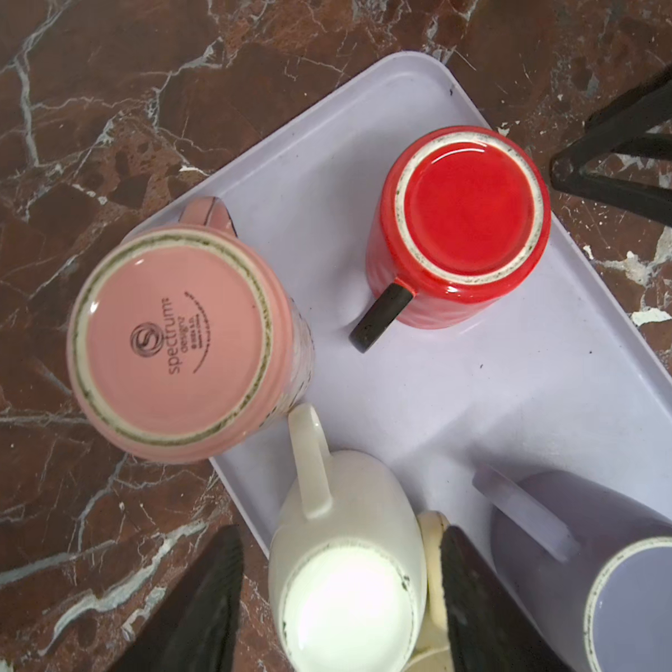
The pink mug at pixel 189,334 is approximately 8.2cm in width.
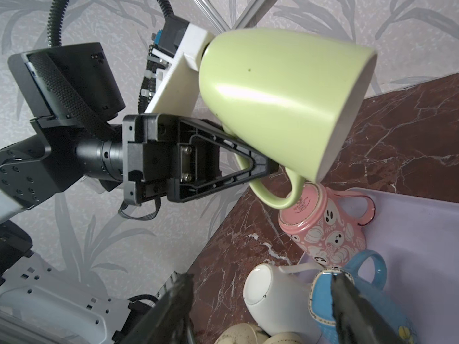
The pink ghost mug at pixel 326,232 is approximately 13.2cm in width.
